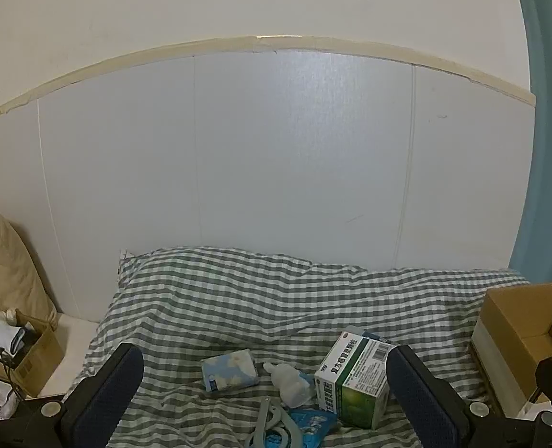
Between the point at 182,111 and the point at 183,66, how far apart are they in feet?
0.281

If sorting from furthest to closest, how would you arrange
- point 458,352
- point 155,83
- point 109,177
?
point 109,177, point 155,83, point 458,352

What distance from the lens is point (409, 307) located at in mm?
449

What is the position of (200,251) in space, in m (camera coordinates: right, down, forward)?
(-0.132, 0.047, 0.506)

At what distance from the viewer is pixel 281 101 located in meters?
0.473

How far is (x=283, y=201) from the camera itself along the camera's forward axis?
52.9 cm

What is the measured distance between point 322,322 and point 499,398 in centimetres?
29.8

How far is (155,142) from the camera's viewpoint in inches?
19.74

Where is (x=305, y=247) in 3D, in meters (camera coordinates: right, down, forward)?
(0.056, 0.043, 0.552)

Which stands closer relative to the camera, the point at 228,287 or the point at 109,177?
the point at 228,287

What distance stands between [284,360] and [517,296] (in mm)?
359

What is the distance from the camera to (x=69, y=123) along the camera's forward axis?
48.6 cm

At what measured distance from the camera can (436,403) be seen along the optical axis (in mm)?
65

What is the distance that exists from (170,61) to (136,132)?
5.82 inches

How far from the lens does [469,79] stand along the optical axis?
0.428 meters

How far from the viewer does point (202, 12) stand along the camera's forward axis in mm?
422

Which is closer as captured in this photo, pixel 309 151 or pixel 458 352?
pixel 458 352

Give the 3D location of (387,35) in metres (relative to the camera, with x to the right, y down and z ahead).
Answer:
(0.198, -0.343, 0.422)

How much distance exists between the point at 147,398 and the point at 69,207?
1.552 ft

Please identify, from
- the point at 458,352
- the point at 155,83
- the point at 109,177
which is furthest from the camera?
the point at 109,177

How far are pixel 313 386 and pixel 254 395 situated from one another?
79mm

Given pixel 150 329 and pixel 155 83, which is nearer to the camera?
pixel 150 329

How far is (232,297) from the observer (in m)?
0.451
